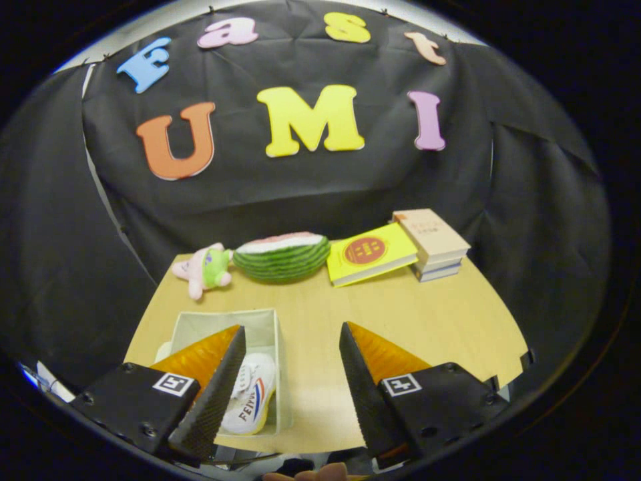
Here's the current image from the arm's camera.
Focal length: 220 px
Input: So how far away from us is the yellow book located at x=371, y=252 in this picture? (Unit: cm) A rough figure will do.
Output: ~66 centimeters.
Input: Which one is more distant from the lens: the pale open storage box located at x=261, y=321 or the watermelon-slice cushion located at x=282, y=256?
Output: The watermelon-slice cushion.
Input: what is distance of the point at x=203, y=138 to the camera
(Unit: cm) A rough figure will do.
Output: ~58 centimeters.
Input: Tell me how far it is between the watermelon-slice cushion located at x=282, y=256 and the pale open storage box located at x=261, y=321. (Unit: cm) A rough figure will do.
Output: ~25 centimeters.
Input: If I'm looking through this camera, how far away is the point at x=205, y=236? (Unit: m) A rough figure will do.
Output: ~0.79 meters.
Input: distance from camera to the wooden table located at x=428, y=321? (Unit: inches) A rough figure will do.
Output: ~20 inches.
